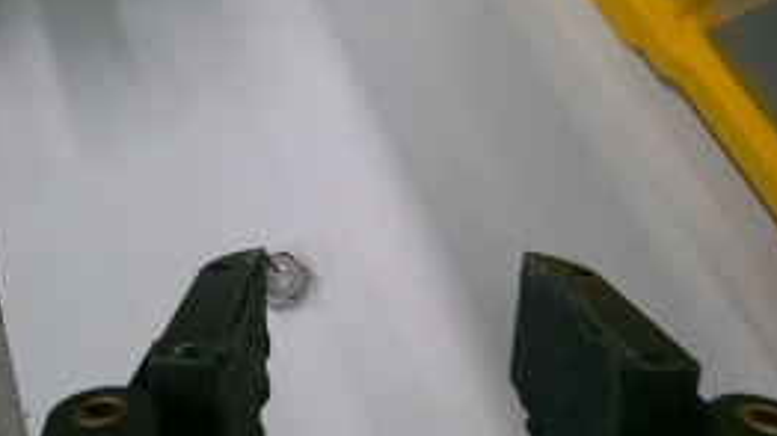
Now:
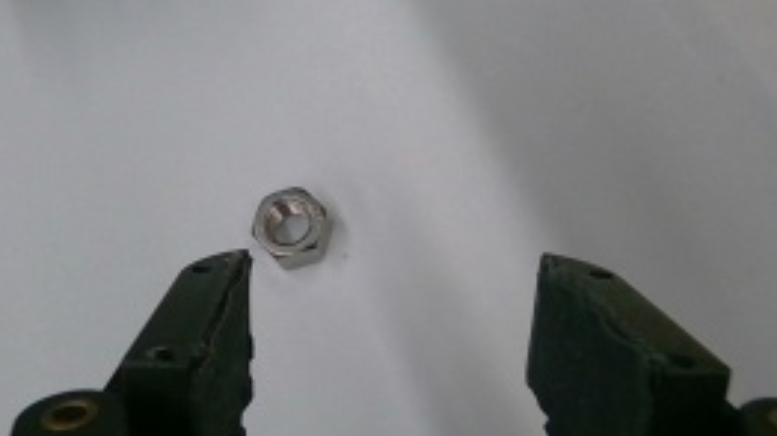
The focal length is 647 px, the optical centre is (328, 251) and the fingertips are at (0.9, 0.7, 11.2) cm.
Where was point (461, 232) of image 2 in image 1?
[404, 288]
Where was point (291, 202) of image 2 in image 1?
[279, 262]
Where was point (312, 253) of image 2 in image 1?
[295, 300]
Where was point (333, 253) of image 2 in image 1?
[310, 300]
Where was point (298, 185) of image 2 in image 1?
[284, 250]
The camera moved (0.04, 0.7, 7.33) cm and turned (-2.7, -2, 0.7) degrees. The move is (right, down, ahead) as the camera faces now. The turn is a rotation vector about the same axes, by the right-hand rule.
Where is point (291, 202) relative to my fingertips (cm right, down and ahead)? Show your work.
Same point in image 1: (279, 262)
Lens distortion: small
With the camera's turn undone = (279, 262) rotated by (2.7, 2, -0.7) degrees = (302, 232)
Disparity in y = 232 - 202 = 30 px
Pixels from centre = 232 - 251 = -19 px
Depth = (focal length · move down - pixels from centre · move ahead) / disparity = (647 · 0.7 - (-19) · 7.33) / 30 = (452.9 - (-139.27)) / 30 = 592.17 / 30 = 19.7 cm
Right of the camera = (x - centre x) · depth / focal length = (291 - 328) · 19.7 / 647 = -1.1 cm
Down from the camera = (y - centre y) · depth / focal length = (202 - 251) · 19.7 / 647 = -1.5 cm
Offset = (right, down, depth) - fingertips = (-1.1, -1.5, 19.7) - (0.9, 0.7, 11.2) = (-2.0, -2.2, 8.5) cm
Between the fingers? no
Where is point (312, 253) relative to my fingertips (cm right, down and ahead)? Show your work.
Same point in image 1: (295, 300)
Lens distortion: small
With the camera's turn undone = (295, 300) rotated by (2.7, 2, -0.7) degrees = (318, 270)
Disparity in y = 270 - 253 = 17 px
Pixels from centre = 270 - 251 = 19 px
Depth = (focal length · move down - pixels from centre · move ahead) / disparity = (647 · 0.7 - 19 · 7.33) / 17 = (452.9 - 139.27) / 17 = 313.63 / 17 = 18.4 cm
Right of the camera = (x - centre x) · depth / focal length = (312 - 328) · 18.4 / 647 = -0.5 cm
Down from the camera = (y - centre y) · depth / focal length = (253 - 251) · 18.4 / 647 = 0.1 cm
Offset = (right, down, depth) - fingertips = (-0.5, 0.1, 18.4) - (0.9, 0.7, 11.2) = (-1.4, -0.6, 7.2) cm
Between the fingers? no
